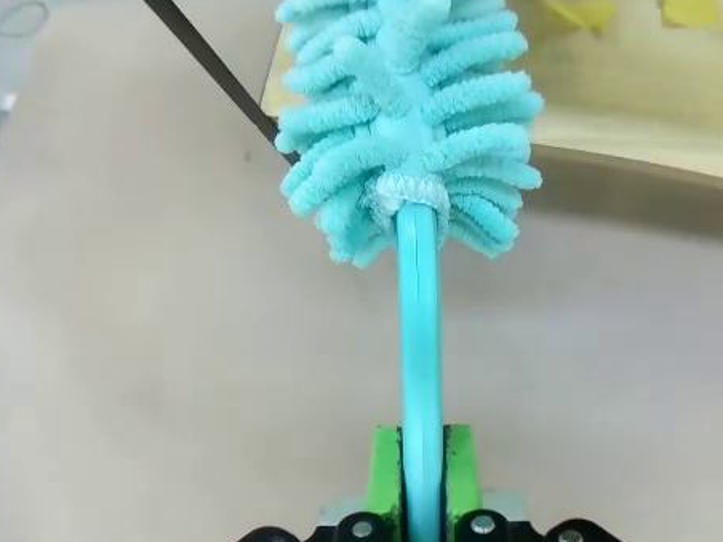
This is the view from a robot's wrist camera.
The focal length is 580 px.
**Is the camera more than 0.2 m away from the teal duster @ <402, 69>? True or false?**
False.

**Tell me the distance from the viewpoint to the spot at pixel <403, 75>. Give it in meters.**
Roughly 0.139 m.

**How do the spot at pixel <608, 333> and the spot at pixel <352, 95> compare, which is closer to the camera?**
The spot at pixel <352, 95>.

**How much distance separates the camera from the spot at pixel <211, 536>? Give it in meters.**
Roughly 0.446 m.

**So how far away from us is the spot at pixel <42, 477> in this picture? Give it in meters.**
Roughly 0.514 m.

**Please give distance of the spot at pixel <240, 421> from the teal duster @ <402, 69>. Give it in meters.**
Roughly 0.374 m.

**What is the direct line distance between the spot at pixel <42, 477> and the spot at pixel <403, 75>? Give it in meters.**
Roughly 0.567 m.

